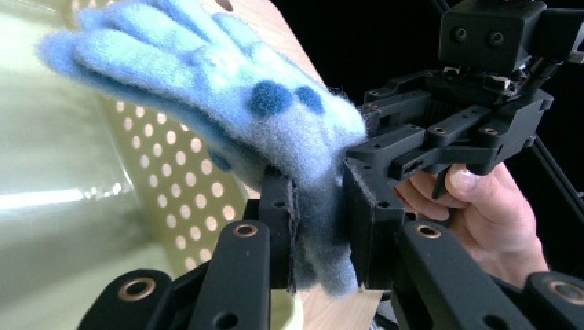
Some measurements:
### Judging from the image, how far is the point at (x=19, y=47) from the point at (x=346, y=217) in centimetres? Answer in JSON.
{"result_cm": 24.4}

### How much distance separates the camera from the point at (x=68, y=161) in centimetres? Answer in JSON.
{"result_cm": 18.4}

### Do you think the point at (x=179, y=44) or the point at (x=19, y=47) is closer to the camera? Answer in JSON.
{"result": "point at (x=179, y=44)"}

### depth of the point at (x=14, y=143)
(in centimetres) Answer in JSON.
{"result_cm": 16.8}

